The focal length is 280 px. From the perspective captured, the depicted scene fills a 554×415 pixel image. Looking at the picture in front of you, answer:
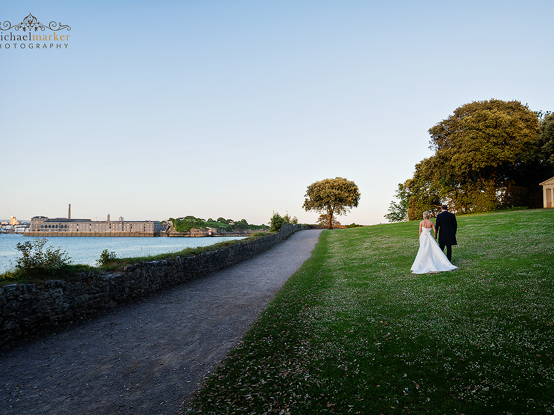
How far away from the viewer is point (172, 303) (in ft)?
34.4

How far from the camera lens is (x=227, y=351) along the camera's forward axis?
6362 millimetres

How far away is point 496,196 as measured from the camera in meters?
38.2

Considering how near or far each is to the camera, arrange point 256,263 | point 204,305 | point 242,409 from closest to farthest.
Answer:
1. point 242,409
2. point 204,305
3. point 256,263

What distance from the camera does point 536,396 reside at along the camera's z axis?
12.4 feet

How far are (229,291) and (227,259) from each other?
21.9 ft

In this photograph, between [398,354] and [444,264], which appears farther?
[444,264]

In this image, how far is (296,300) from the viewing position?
10.1 m

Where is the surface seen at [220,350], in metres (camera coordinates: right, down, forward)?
(-1.30, 3.30, 6.43)

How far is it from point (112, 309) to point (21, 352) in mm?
3087

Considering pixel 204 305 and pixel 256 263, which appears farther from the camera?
pixel 256 263

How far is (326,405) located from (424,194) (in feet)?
156

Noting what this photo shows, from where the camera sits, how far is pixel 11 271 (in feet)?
26.3

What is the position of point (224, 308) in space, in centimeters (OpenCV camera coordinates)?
(-187, 359, 993)

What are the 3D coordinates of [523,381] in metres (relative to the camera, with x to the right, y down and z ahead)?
(3.65, 2.59, 4.14)

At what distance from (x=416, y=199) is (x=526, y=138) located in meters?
16.9

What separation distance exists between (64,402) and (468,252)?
619 inches

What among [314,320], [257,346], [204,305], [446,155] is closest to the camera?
[257,346]

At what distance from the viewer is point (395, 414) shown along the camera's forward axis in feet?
12.7

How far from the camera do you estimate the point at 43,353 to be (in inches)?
255

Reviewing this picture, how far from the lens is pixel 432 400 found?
4.03 m

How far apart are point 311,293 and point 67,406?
318 inches

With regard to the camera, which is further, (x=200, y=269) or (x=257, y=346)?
(x=200, y=269)
